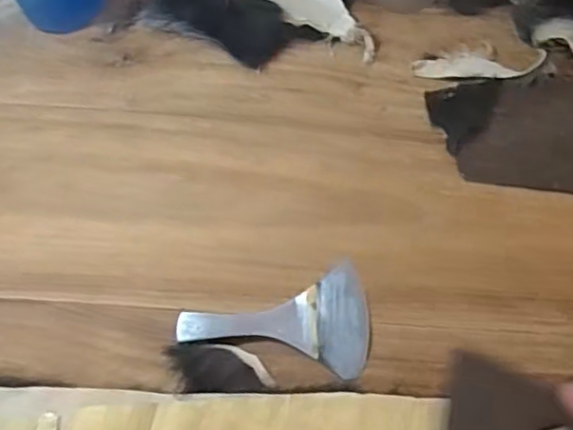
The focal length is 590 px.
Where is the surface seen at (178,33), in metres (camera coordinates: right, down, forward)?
(-0.105, -0.183, 0.599)

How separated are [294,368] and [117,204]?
0.204 m

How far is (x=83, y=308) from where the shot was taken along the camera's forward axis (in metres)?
0.479

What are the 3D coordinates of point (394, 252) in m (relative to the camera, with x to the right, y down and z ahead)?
(0.090, 0.029, 0.479)

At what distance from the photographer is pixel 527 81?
1.706 ft

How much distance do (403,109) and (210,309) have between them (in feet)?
0.800

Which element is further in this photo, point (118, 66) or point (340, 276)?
point (118, 66)

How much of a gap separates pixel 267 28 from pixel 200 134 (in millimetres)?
132

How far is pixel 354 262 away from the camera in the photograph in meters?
0.478

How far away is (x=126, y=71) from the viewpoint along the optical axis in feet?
1.952

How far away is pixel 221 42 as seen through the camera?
581 mm

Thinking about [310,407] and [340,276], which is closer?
[310,407]

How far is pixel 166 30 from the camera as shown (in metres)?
0.603

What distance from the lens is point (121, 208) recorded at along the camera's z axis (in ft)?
1.697

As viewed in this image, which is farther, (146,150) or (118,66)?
(118,66)

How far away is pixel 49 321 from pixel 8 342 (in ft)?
0.102

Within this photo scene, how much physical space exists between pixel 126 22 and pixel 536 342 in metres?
0.493

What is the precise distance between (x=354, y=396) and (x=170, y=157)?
0.848 feet

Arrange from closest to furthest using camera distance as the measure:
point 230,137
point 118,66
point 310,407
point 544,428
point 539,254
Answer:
point 544,428 → point 310,407 → point 539,254 → point 230,137 → point 118,66

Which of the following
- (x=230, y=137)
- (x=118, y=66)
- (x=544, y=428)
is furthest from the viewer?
(x=118, y=66)

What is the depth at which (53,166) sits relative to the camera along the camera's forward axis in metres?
0.545

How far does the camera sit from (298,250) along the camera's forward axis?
0.486m

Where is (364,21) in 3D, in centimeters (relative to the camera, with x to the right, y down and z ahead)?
(8.2, -20.1, 58.9)
